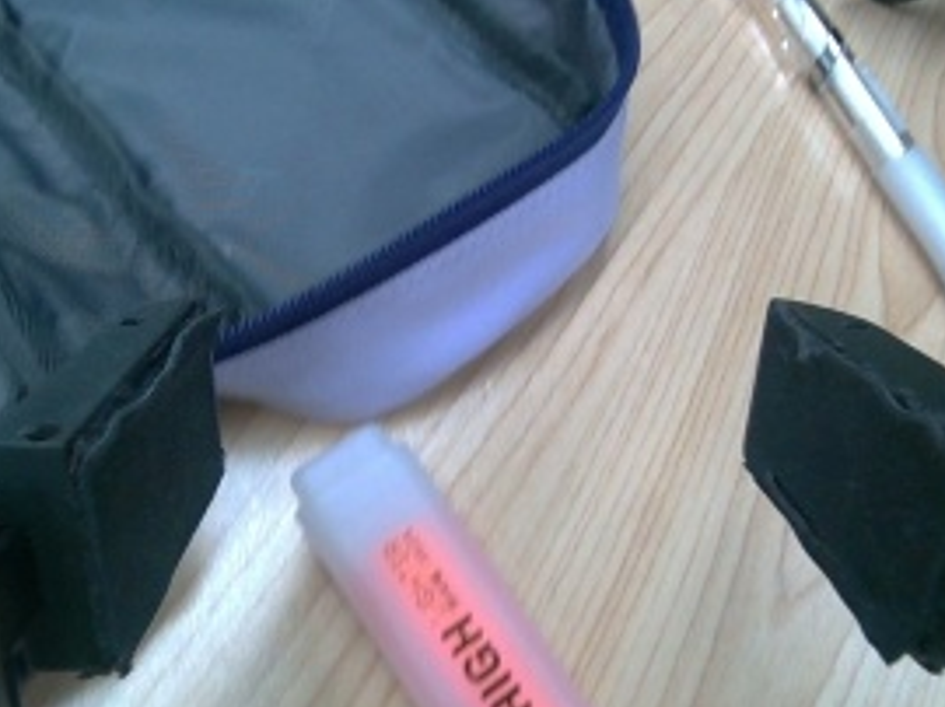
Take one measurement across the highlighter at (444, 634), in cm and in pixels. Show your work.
Actual span: about 2.5 cm
Edges: (392, 671), (507, 591)
Apparent span = sqrt((507 - 392)^2 + (671 - 591)^2) = 140 px
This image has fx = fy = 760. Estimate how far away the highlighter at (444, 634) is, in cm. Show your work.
Distance from the camera = focal length * actual span / apparent span = 760 * 2.5 / 140 = 13.6 cm
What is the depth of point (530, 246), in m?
0.150
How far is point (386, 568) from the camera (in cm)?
13.4
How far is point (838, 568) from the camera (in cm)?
8.7
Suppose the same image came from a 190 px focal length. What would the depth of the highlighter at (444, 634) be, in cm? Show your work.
Distance from the camera = focal length * actual span / apparent span = 190 * 2.5 / 140 = 3.4 cm
